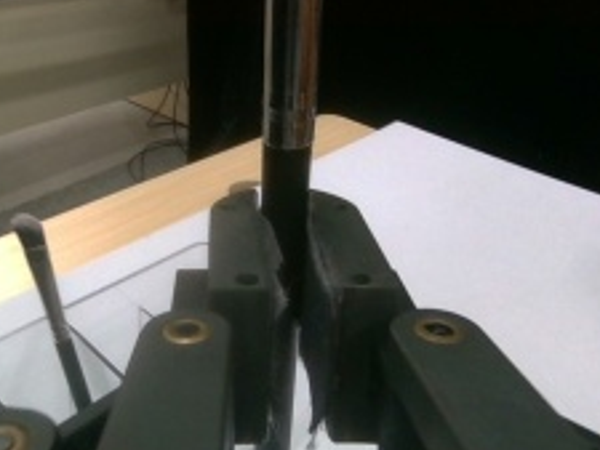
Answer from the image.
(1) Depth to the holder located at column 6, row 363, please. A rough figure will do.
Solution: About 8 inches.
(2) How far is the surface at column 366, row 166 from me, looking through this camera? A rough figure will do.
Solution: About 25 inches.
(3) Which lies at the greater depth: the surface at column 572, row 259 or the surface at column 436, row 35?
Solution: The surface at column 436, row 35.
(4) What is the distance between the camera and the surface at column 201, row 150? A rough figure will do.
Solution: About 63 inches.
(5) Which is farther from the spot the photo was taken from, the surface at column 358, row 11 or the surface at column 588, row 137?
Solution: The surface at column 358, row 11.
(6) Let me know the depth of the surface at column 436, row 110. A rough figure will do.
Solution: About 50 inches.
